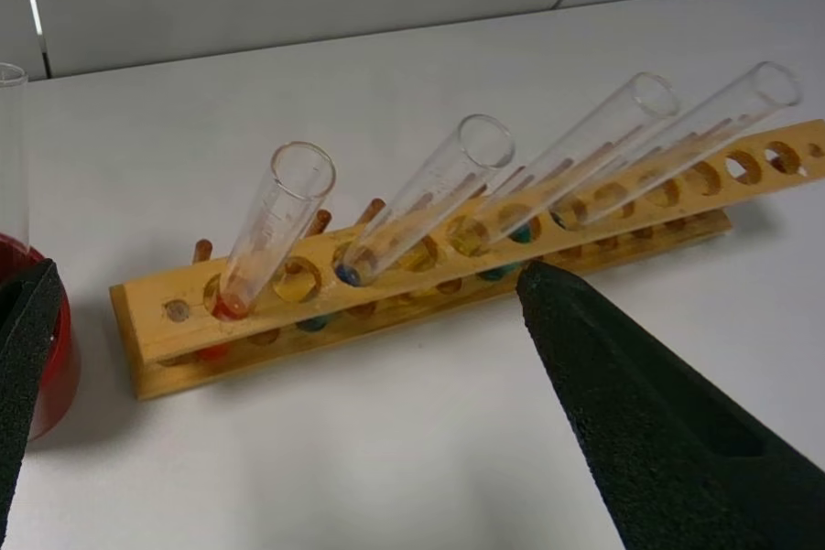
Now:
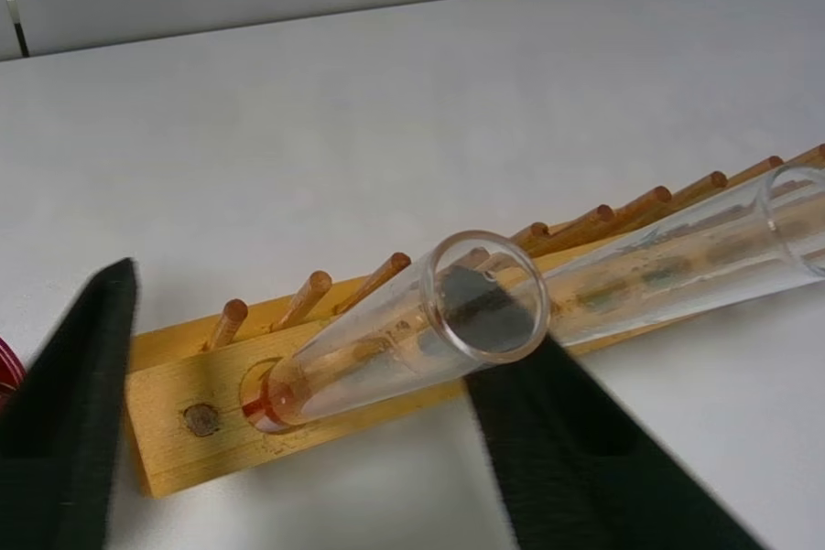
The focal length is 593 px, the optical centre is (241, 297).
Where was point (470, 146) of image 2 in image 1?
[399, 146]
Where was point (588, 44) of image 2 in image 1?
[499, 67]
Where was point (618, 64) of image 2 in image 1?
[524, 82]
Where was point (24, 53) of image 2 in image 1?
[48, 75]
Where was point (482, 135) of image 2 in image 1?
[409, 138]
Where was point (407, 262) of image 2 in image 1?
[328, 216]
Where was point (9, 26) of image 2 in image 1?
[38, 54]
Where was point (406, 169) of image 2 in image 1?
[347, 163]
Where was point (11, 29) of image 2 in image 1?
[39, 57]
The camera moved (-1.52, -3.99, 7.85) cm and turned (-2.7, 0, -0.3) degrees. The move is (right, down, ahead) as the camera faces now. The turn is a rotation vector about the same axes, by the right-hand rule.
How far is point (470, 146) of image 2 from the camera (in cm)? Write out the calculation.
Match in image 1: (399, 146)
Lens distortion: small
Corrected for the turn = (399, 146) rotated by (2.7, 0, 0.3) degrees = (402, 117)
Disparity in x = 402 − 470 = -68 px
Pixels from centre = 402 − 241 = 161 px
Depth = (focal length × move right − pixels from centre × move ahead) / disparity = (593 × (-1.52) − 161 × 7.85) / (-68) = (-901.36 − 1263.85) / (-68) = -2165.21 / (-68) = 31.8 cm
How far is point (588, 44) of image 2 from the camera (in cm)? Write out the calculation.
Match in image 1: (499, 67)
Lens distortion: small
Corrected for the turn = (499, 67) rotated by (2.7, 0, 0.3) degrees = (505, 36)
Disparity in x = 505 − 588 = -83 px
Pixels from centre = 505 − 241 = 264 px
Depth = (focal length × move right − pixels from centre × move ahead) / disparity = (593 × (-1.52) − 264 × 7.85) / (-83) = (-901.36 − 2072.4) / (-83) = -2973.76 / (-83) = 35.8 cm
